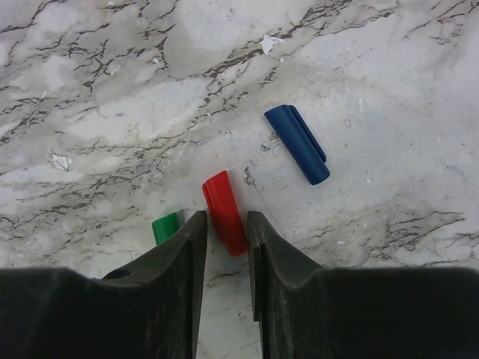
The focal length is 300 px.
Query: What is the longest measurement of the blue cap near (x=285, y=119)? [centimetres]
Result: 4.1 cm
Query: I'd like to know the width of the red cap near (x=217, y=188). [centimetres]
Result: 1.4 cm
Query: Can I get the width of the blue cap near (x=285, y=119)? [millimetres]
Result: 14 mm
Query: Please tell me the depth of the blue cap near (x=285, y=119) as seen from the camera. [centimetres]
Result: 13.6 cm
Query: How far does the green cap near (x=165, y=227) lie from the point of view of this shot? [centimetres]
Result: 14.6 cm
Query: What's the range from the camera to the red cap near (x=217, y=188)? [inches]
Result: 5.7 in
